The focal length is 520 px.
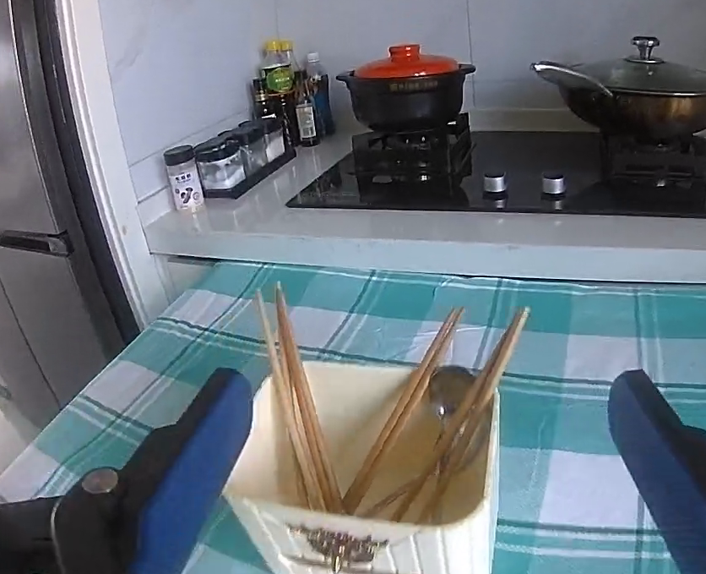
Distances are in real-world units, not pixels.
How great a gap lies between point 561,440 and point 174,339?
48.3cm

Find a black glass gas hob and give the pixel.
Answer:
(524,185)

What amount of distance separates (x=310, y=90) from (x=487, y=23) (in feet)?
1.415

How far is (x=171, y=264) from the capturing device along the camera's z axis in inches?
35.40

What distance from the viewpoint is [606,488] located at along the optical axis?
364 millimetres

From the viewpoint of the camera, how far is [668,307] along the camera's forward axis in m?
0.532

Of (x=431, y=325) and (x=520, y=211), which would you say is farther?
(x=520, y=211)

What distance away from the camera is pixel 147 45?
801 mm

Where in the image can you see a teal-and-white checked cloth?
(648, 321)

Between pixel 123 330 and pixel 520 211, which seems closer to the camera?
pixel 520 211

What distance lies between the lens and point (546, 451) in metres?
0.414

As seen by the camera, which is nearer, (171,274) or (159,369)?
(159,369)

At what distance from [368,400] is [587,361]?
0.869ft

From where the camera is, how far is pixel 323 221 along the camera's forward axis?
2.533ft

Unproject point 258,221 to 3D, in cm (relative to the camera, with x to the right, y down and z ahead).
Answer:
(-15.2, -10.2, 81.7)

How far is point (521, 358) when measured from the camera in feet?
1.720

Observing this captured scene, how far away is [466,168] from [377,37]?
461 mm

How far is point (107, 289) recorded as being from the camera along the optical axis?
0.888 meters

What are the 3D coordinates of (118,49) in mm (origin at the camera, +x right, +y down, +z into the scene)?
(-409, -379, 744)
